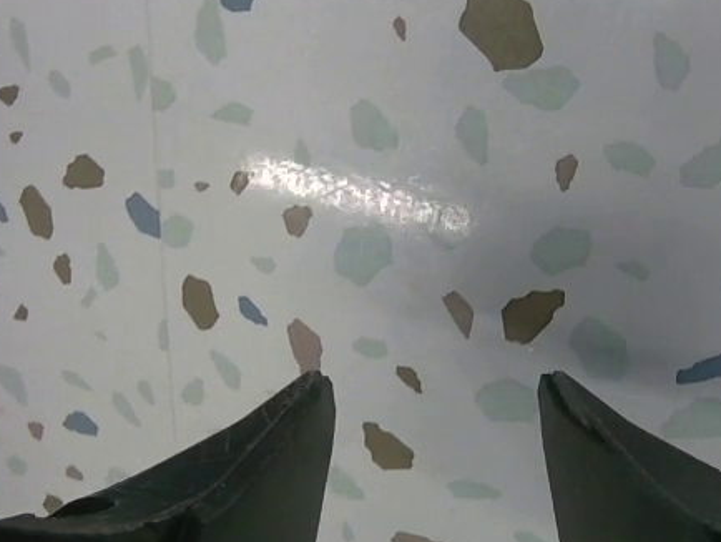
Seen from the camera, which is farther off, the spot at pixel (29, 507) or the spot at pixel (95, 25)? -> spot at pixel (29, 507)
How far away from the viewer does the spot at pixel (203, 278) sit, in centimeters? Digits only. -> 21.7
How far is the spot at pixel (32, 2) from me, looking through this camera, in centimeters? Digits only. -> 21.1
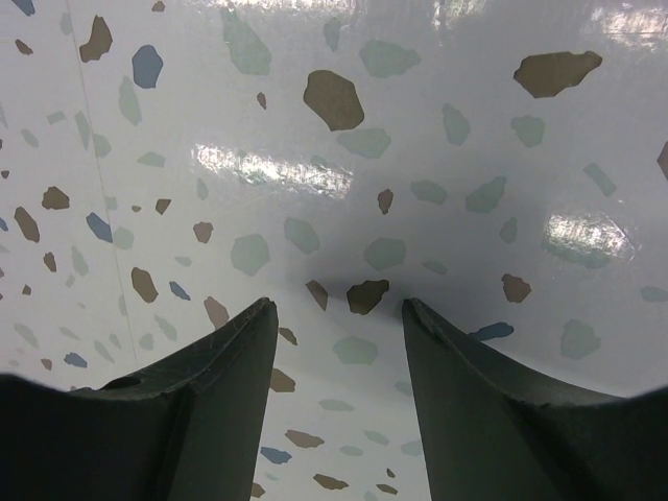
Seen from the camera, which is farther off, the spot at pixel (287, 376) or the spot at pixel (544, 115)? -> spot at pixel (287, 376)
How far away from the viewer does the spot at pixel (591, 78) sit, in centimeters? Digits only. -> 10.4
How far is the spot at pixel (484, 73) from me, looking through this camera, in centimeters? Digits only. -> 11.1
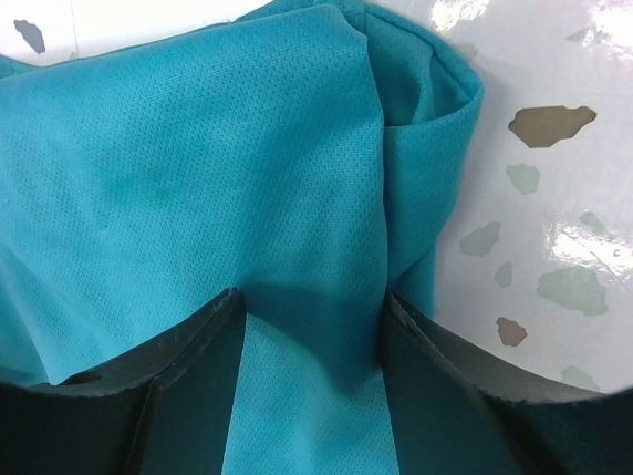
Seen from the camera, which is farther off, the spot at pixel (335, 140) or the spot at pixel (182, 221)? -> spot at pixel (182, 221)
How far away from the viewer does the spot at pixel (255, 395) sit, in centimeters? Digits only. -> 16.2
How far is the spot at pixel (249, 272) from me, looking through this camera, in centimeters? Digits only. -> 14.3
